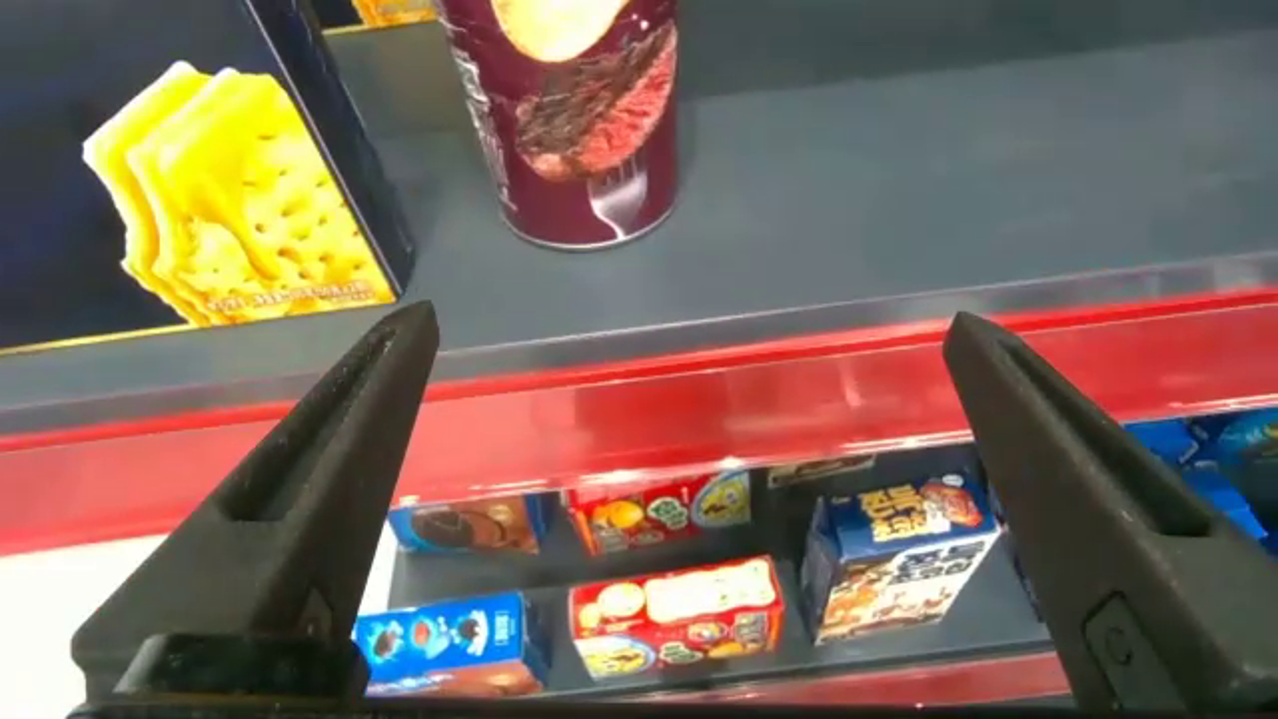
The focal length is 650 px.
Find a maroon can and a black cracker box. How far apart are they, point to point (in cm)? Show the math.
Maroon can: pixel (580, 120), depth ≈ 18.4 cm
Black cracker box: pixel (200, 180), depth ≈ 16.9 cm
Offset in the image plane ≈ 10.0 cm
Depth offset = 18.4 - 16.9 = 1.5 cm
Total distance = sqrt(offset in the image plane^2 + depth offset^2) = sqrt(10.0^2 + 1.5^2) = 10.1 cm
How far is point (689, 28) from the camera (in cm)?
31.3
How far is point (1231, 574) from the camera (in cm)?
7.1
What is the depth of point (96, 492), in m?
0.191
